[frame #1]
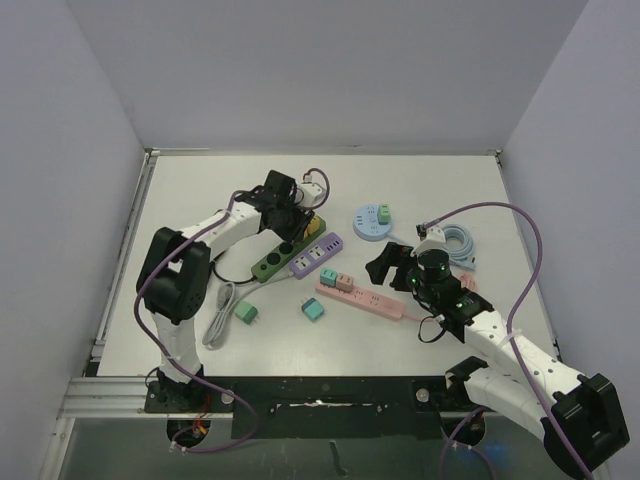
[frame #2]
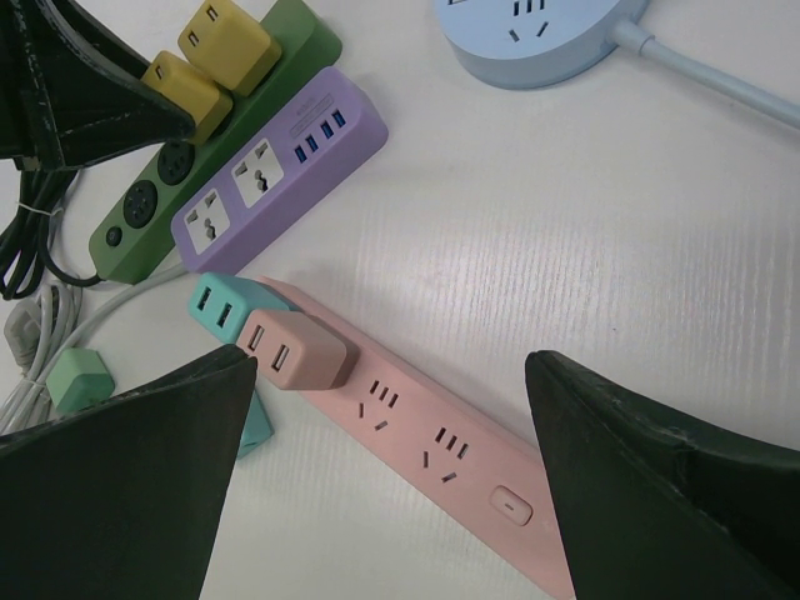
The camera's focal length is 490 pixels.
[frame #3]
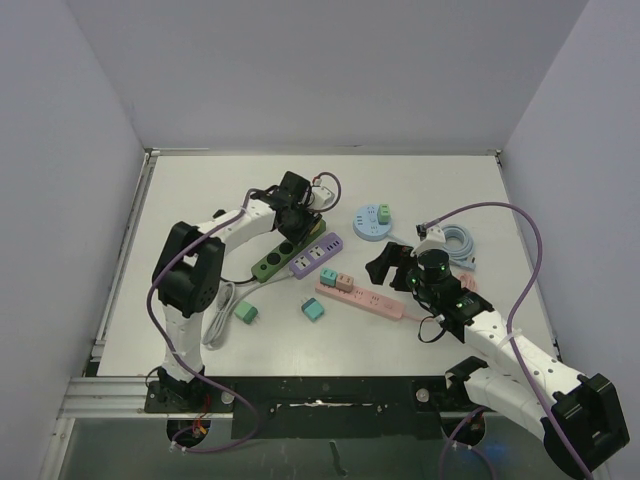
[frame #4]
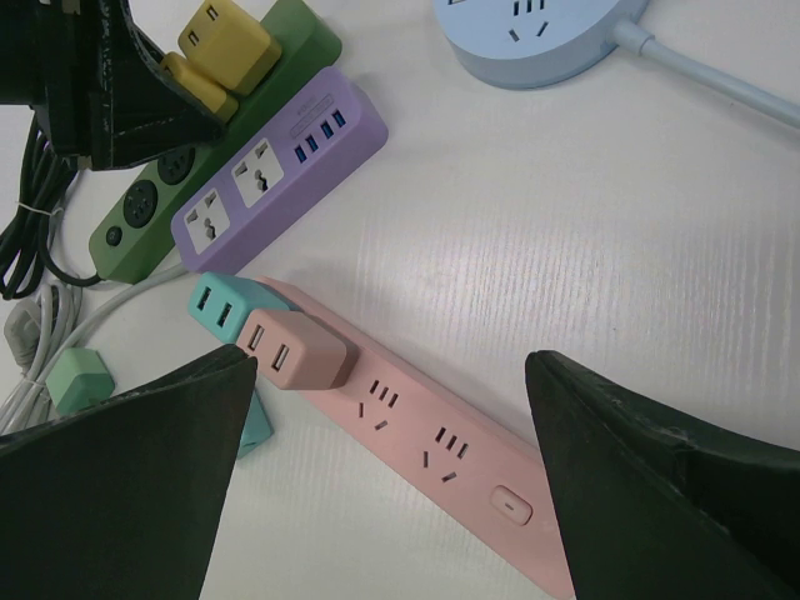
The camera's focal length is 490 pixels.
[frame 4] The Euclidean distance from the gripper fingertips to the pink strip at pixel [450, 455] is 9.7 cm.
